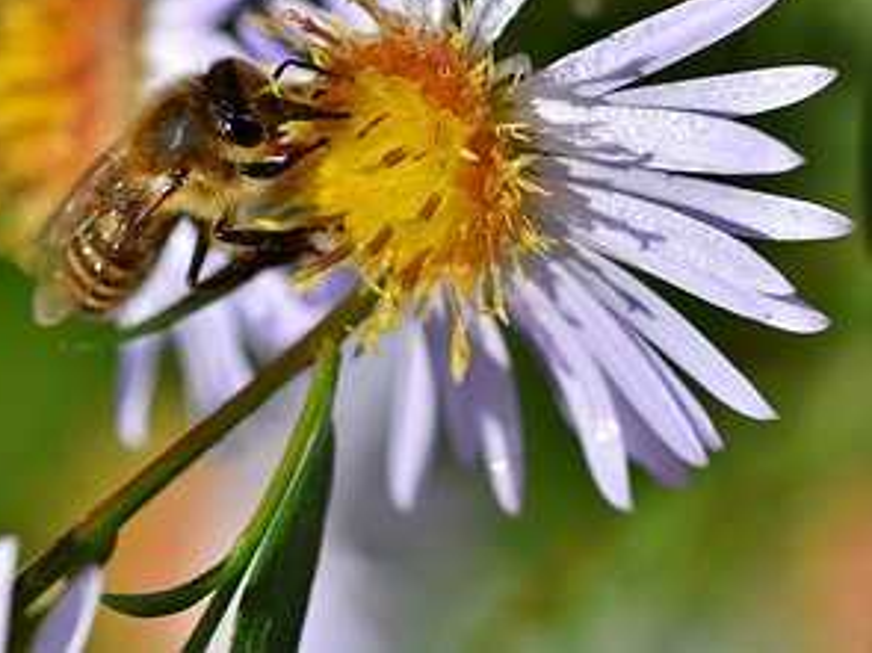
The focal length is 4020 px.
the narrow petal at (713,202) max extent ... 0.4 in
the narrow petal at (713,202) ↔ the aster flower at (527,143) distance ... 0.4 in
